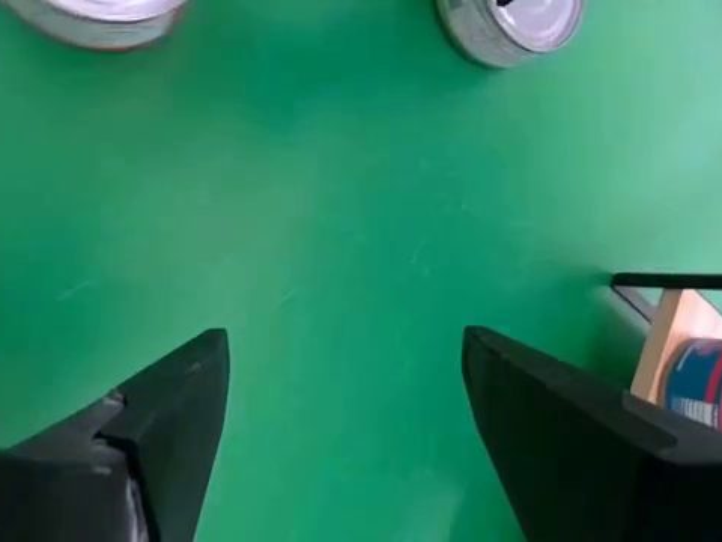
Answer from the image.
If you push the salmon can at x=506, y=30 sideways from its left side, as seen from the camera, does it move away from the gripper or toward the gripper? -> away from the gripper
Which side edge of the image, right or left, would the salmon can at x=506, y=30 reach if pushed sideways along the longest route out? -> left
